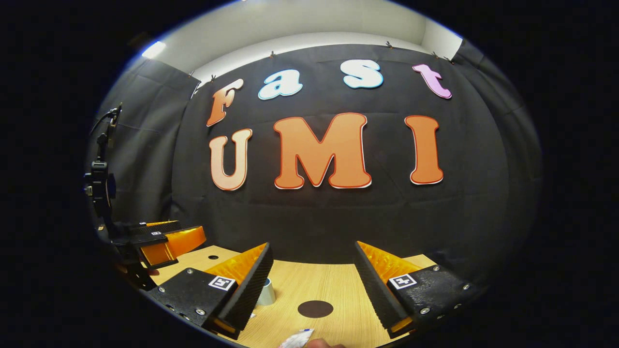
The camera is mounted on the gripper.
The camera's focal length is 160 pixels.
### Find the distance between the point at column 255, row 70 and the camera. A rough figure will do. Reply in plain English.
Somewhere near 26 inches.

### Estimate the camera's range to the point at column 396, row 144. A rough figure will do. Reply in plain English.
The camera is 18 inches from the point at column 396, row 144.

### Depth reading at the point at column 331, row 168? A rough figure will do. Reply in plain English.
Its depth is about 20 inches.

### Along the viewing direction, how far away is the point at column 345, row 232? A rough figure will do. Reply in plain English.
Close to 20 inches.

